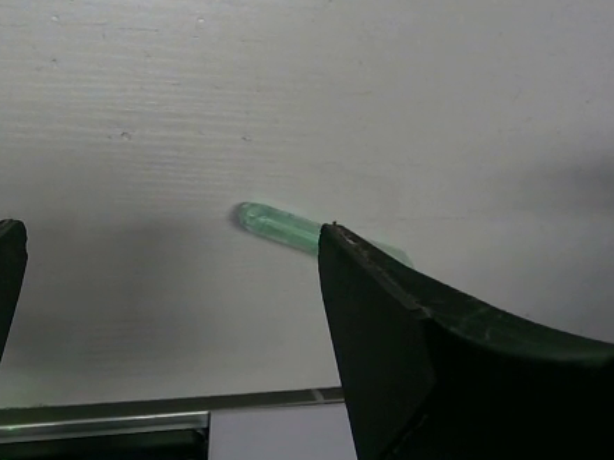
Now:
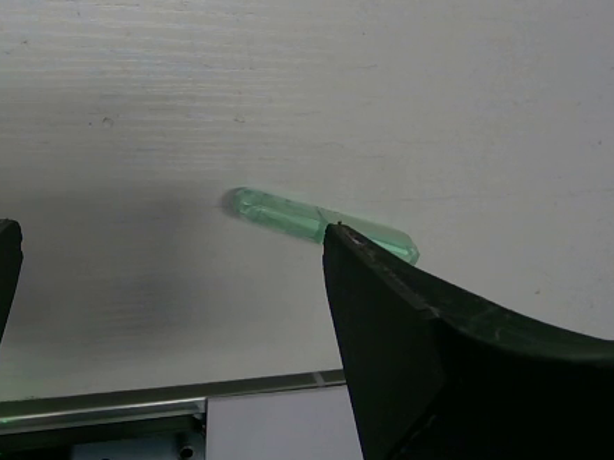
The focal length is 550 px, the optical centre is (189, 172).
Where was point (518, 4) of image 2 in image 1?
[499, 41]
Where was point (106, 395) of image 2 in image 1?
[112, 405]
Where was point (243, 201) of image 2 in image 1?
[249, 213]
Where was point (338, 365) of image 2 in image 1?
[336, 380]
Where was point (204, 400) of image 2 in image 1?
[207, 414]
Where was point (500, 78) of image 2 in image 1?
[485, 107]
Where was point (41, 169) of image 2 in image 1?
[62, 178]
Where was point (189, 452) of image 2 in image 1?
out of view
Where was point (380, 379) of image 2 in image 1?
on the gripper
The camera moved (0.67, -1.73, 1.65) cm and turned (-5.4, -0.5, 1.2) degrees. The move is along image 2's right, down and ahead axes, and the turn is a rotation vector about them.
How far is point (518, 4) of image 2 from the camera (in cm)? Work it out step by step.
Same point in image 1: (499, 41)
Lens distortion: small
Without the rotation = (499, 41) rotated by (5.4, 0.5, -1.2) degrees = (511, -23)
Disparity in y = -23 - 4 = -27 px
Pixels from centre = -23 - 172 = -195 px
Depth = (focal length * move down - pixels from centre * move ahead) / disparity = (550 * (-1.73) - (-195) * 1.65) / (-27) = (-951.5 - (-321.75)) / (-27) = -629.75 / (-27) = 23.3 cm
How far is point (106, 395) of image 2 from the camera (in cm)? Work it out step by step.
Same point in image 1: (112, 405)
Lens distortion: small
Without the rotation = (112, 405) rotated by (5.4, 0.5, -1.2) degrees = (124, 347)
Disparity in y = 347 - 395 = -48 px
Pixels from centre = 347 - 172 = 175 px
Depth = (focal length * move down - pixels from centre * move ahead) / disparity = (550 * (-1.73) - 175 * 1.65) / (-48) = (-951.5 - 288.75) / (-48) = -1240.25 / (-48) = 25.8 cm
